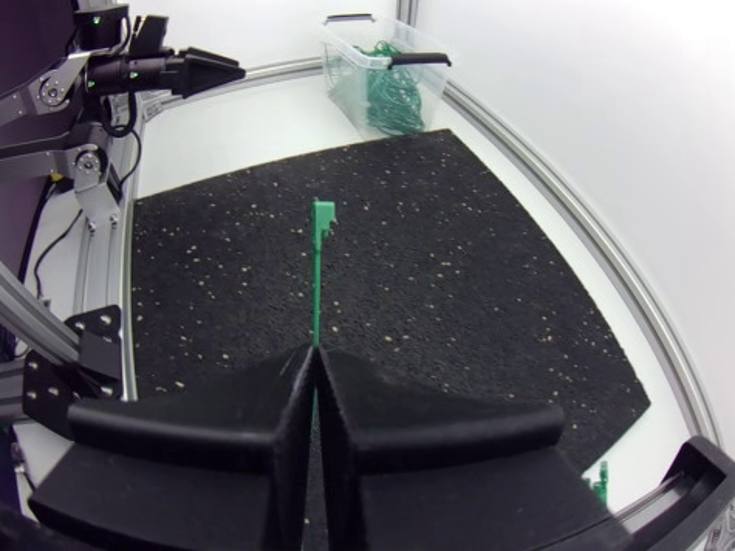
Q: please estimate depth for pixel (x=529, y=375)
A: Approximately 367 mm
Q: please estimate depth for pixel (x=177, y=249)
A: Approximately 424 mm
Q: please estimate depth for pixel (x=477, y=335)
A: Approximately 393 mm
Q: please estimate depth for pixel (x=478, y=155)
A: Approximately 618 mm
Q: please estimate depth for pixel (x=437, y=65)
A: Approximately 503 mm
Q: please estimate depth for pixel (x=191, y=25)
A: Approximately 568 mm
